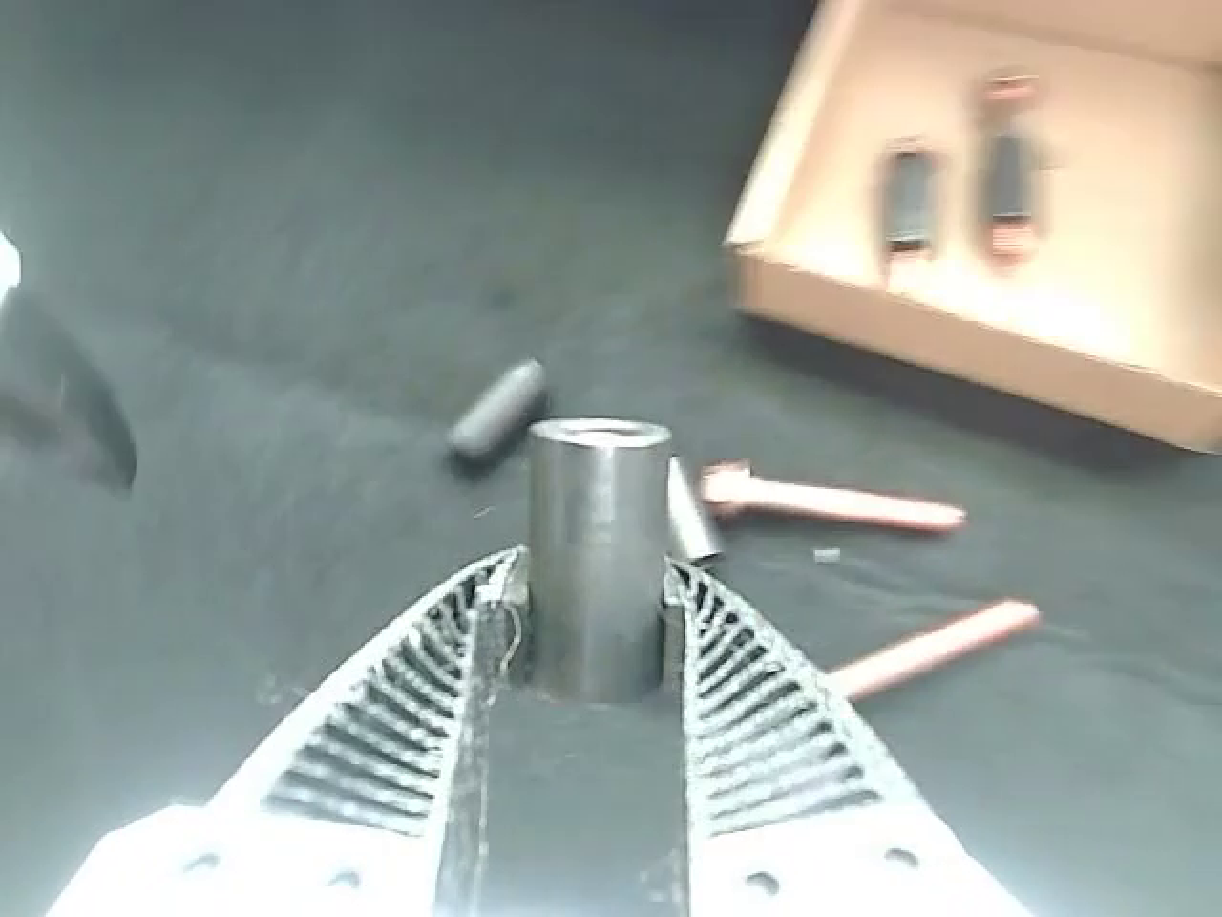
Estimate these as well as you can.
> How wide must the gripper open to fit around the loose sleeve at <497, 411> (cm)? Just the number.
2
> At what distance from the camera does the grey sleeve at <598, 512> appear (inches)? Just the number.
5
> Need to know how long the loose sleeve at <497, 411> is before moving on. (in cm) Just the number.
4
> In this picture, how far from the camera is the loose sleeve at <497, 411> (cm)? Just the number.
31
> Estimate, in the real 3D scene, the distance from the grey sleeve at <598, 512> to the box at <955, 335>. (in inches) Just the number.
8
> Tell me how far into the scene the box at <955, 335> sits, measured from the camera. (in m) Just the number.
0.28
